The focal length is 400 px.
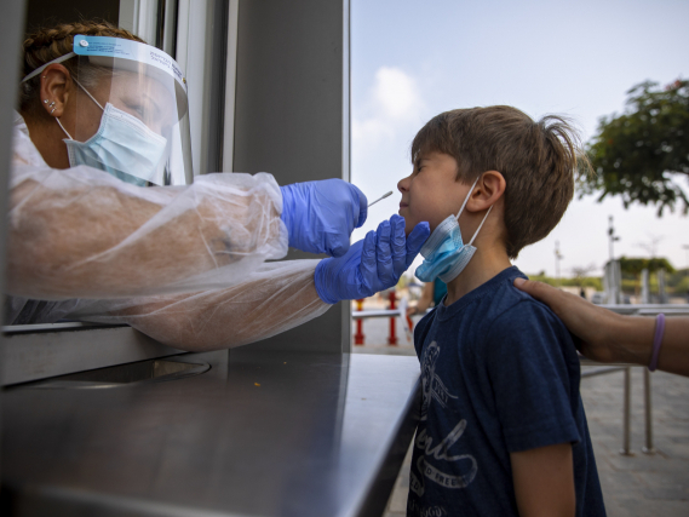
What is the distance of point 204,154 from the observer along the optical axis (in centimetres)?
161

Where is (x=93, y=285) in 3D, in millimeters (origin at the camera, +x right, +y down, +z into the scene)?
(-354, 38, 578)

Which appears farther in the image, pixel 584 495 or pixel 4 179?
pixel 584 495

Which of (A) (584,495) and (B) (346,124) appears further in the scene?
(B) (346,124)

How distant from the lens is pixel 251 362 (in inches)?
47.1

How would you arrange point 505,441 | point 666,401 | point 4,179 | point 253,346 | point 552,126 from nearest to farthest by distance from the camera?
point 4,179
point 505,441
point 552,126
point 253,346
point 666,401

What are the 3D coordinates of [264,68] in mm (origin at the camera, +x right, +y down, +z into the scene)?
(-334, -799, 1691)

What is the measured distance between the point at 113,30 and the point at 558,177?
1.26m

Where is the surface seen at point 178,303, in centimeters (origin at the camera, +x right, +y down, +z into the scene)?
(-41, 11, 102)

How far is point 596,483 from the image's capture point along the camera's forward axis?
0.80m

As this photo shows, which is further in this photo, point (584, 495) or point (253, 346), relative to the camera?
point (253, 346)

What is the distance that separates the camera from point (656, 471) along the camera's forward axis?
237 centimetres

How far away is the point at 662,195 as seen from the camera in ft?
24.1

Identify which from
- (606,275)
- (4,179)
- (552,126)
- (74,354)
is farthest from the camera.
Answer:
(606,275)

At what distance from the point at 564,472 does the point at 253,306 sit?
2.50ft

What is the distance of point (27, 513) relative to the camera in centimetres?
37

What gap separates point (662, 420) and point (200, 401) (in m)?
4.08

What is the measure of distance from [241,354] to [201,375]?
1.59ft

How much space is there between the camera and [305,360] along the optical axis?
49.4 inches

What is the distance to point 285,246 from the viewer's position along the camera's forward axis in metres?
0.72

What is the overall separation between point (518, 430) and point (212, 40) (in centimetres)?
179

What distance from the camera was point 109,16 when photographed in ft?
5.85

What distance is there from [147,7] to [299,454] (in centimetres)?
172
